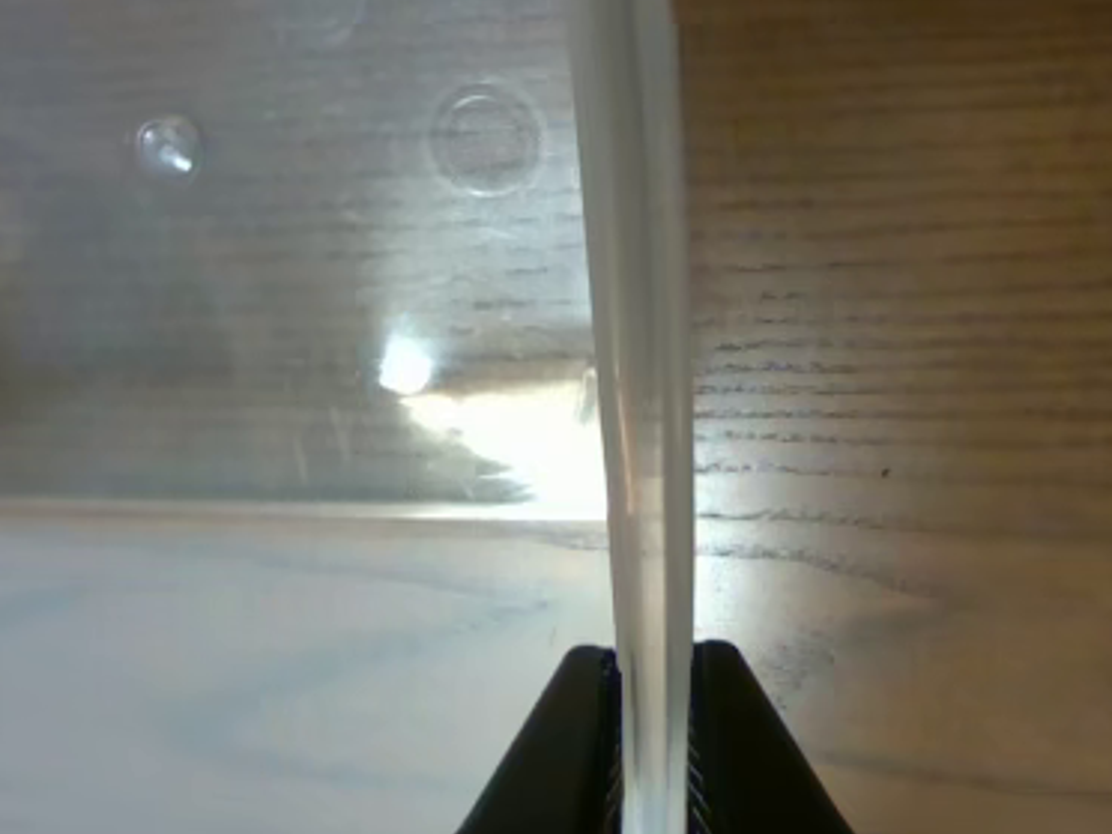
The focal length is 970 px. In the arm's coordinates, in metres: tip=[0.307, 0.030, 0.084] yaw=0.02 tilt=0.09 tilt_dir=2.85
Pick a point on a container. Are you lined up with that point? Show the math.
Container: pixel (159, 372)
Where the gripper would land: (682, 349)
Offset right in the picture ≈ -0.108 m
Offset up in the picture ≈ -0.011 m
Picture right, in the arm's axes = (cos(yaw), sin(yaw)) = (cos(0.02), sin(0.02)) = (1.000, 0.020)
Picture up, in the arm's axes = (-sin(yaw), cos(yaw)) = (-0.020, 1.000)
Move = offset right · picture right + offset up · picture up = -0.108 · (1.000, 0.020) + (-0.011) · (-0.020, 1.000) = (-0.108, -0.013) m
Goal = tip + move = (0.307, 0.030) + (-0.108, -0.013) = (0.199, 0.017) m
Distance to move = √((-0.108)² + (-0.013)²) = 0.109 m
Lined up (within 0.02 m)? 0.109 ≥ 0.02, so no
